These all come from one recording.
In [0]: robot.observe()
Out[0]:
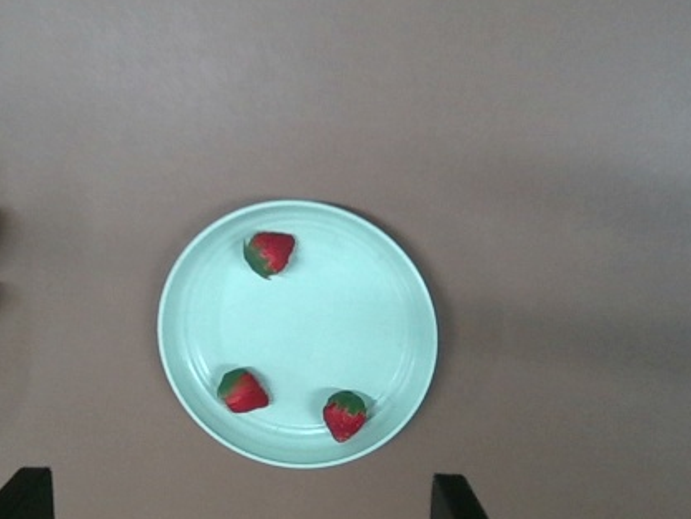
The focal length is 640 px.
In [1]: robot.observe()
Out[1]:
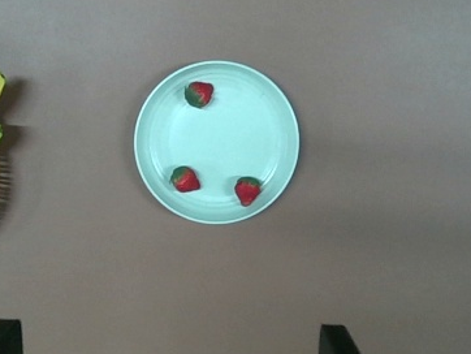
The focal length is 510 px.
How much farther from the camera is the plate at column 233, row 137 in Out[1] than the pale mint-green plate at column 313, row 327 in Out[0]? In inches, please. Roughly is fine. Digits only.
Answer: 6
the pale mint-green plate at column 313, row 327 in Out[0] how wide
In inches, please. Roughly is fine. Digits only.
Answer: 8
